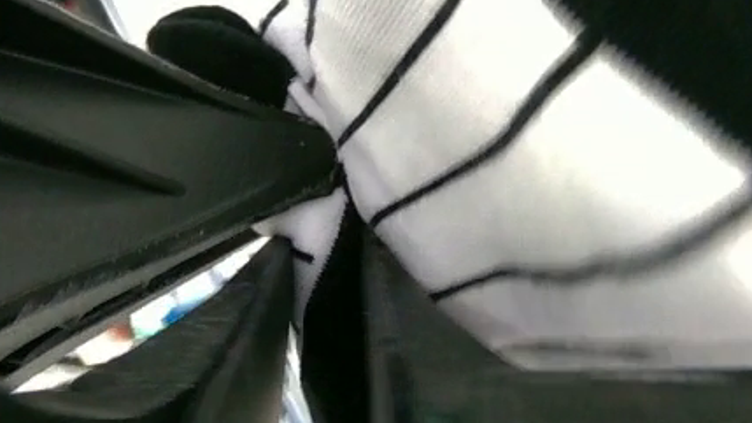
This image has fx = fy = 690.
Question: What's the camera's distance to the striped sock located at <532, 150> in m? A rough figure will do.
Answer: 0.09 m.

Question: Should you shift left or right to be lined up with the striped sock located at <532, 150>?
Answer: Right.

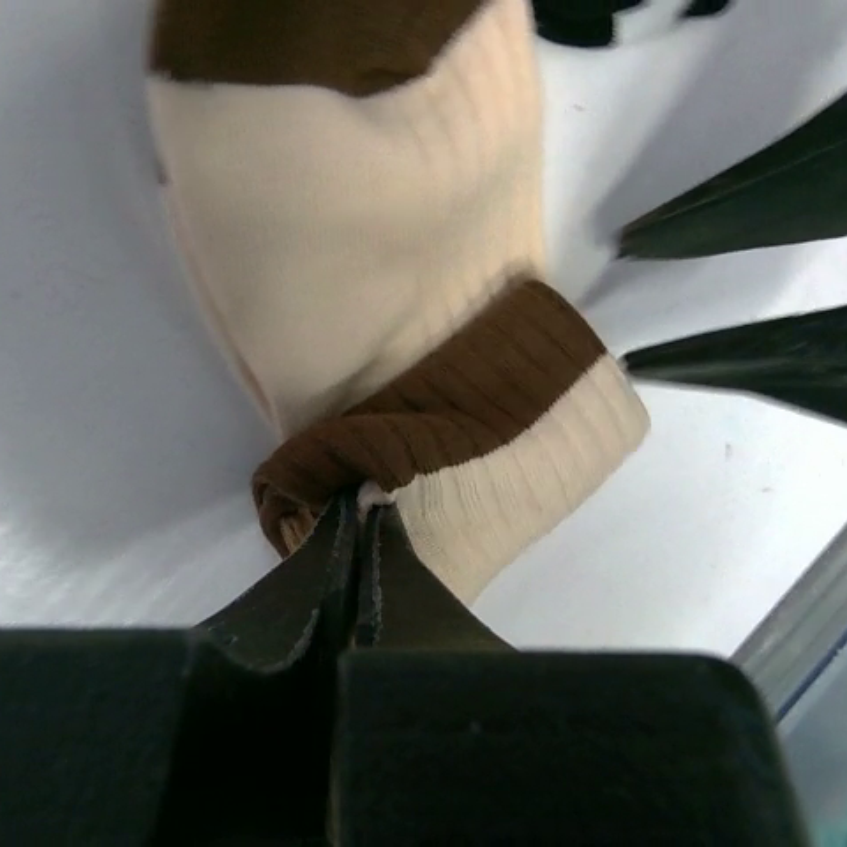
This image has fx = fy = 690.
Question: What's the camera's distance to the cream sock located at <360, 230> in m? A rough figure will do.
Answer: 0.13 m.

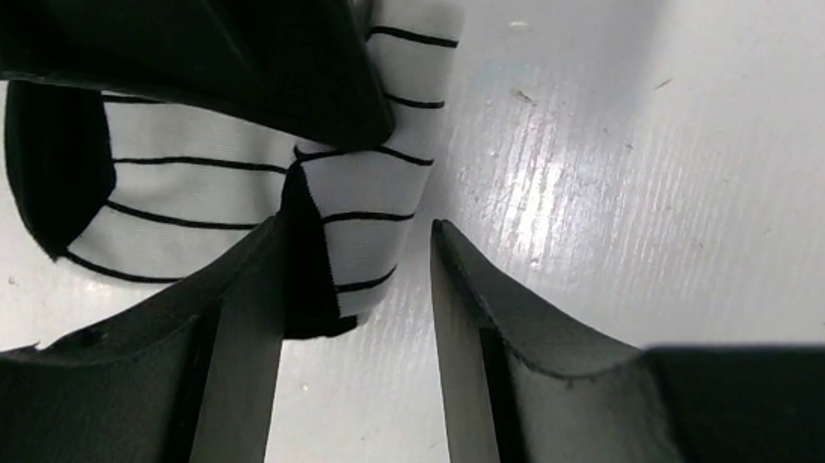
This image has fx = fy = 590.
Question: What's the camera's distance to the black-striped white sock located at <374, 178> in m? A rough figure will do.
Answer: 0.15 m.

